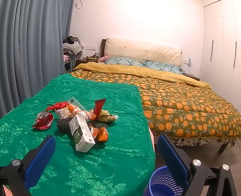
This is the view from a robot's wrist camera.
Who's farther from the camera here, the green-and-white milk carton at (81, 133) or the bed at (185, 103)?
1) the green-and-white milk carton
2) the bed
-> 2) the bed
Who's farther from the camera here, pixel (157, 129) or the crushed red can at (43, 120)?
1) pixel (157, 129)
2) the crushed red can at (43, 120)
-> 1) pixel (157, 129)
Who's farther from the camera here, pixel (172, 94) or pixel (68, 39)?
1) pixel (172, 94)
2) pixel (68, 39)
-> 2) pixel (68, 39)
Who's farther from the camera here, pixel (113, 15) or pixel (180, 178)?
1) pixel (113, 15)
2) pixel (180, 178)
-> 1) pixel (113, 15)
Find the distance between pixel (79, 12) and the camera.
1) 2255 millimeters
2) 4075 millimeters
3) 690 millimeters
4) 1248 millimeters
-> 1) 2255 millimeters
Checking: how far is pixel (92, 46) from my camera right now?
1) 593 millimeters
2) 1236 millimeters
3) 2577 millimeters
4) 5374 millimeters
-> 3) 2577 millimeters
